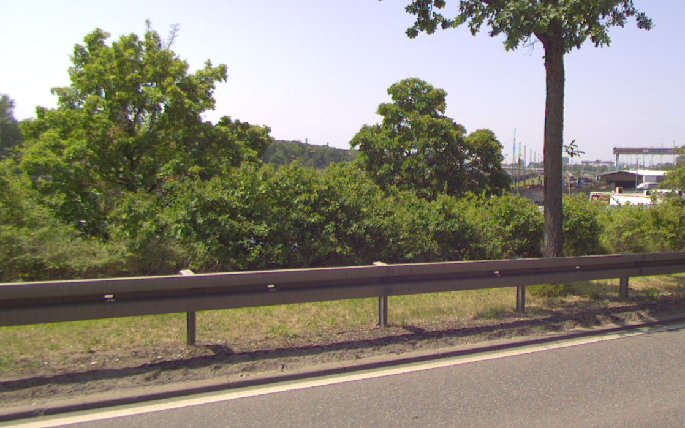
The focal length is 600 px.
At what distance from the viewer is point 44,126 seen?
11.6 meters

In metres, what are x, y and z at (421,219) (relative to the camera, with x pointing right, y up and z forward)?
(1.51, -0.10, 11.30)

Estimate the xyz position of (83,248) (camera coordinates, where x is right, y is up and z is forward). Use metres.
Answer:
(-3.58, -0.46, 8.74)

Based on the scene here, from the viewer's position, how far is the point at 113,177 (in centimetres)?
1351

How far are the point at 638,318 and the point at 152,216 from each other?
8.26 meters

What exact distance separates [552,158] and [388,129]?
1097cm

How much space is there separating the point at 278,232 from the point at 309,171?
52.9 inches

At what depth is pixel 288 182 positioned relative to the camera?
10.3 metres

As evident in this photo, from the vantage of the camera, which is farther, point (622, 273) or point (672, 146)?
point (672, 146)

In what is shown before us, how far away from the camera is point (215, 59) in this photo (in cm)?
1240

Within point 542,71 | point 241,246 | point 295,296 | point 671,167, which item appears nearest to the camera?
point 295,296

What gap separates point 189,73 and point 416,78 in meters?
8.38

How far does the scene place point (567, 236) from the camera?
13760mm

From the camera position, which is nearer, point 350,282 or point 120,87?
point 350,282

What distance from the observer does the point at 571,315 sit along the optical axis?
6.93 metres

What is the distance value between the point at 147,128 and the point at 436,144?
27.0 ft

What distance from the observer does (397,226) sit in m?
11.2

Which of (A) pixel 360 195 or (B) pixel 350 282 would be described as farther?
(A) pixel 360 195

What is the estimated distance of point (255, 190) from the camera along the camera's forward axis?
10027 mm

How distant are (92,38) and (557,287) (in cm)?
999

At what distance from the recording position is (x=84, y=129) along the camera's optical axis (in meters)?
10.6

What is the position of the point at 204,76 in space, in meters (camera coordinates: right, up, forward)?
(-2.60, 2.54, 11.75)

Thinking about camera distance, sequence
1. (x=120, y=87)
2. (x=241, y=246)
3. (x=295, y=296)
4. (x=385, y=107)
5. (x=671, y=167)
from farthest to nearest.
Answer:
(x=671, y=167)
(x=385, y=107)
(x=120, y=87)
(x=241, y=246)
(x=295, y=296)
